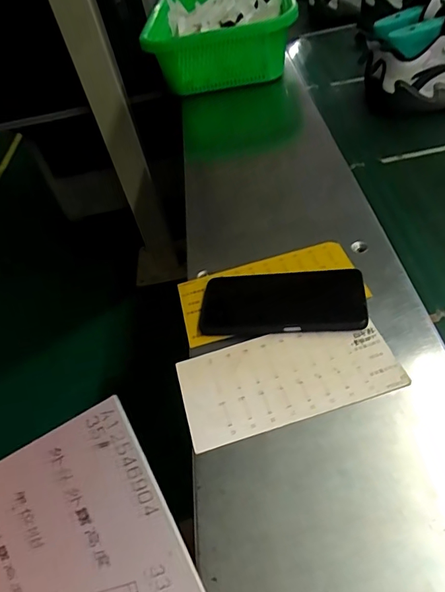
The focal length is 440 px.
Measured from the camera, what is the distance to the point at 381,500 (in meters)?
0.315

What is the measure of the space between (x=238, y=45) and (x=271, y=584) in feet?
2.663

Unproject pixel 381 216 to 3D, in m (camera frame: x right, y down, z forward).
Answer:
(0.201, -0.099, 0.558)

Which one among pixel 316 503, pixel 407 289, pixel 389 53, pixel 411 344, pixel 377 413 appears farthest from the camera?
pixel 389 53

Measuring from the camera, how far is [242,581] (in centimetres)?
29.8

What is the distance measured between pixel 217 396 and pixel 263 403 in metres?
0.042

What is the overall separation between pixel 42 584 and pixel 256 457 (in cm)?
27.5

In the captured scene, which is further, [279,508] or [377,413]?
[377,413]

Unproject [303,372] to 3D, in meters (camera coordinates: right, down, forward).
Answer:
(0.074, 0.070, 0.404)

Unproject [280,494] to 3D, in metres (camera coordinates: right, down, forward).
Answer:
(0.044, 0.150, 0.330)

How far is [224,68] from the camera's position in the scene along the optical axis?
2.751ft

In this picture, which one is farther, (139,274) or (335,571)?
(139,274)

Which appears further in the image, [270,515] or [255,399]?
[255,399]

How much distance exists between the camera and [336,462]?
0.340 m

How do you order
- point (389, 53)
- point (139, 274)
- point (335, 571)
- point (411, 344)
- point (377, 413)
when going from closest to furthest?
point (335, 571) → point (377, 413) → point (411, 344) → point (389, 53) → point (139, 274)

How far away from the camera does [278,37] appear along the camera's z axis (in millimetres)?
791

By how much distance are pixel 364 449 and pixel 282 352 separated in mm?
118

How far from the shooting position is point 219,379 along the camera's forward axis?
16.31 inches

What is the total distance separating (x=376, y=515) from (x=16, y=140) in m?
2.313

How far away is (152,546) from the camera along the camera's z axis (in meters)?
0.080

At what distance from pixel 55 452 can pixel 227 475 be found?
28.2cm

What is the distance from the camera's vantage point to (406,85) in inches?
27.56

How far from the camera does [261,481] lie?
33.9cm
